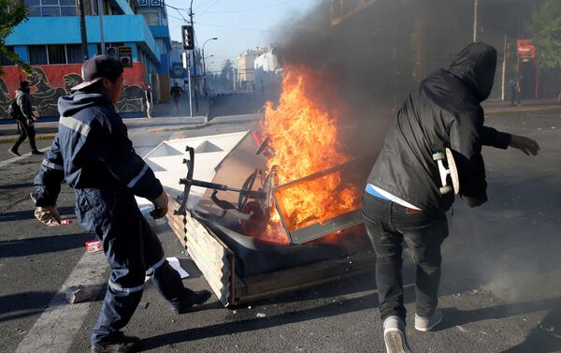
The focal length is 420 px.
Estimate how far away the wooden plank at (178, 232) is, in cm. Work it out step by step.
Opposite edges: (169, 220), (186, 247)
Real size: about 34.9 cm
Size in the image = sqrt((186 - 169)^2 + (247 - 220)^2) = 32 px
Distance from the camera = focal length * real size / size in the image = 420 * 34.9 / 32 = 458.1 cm
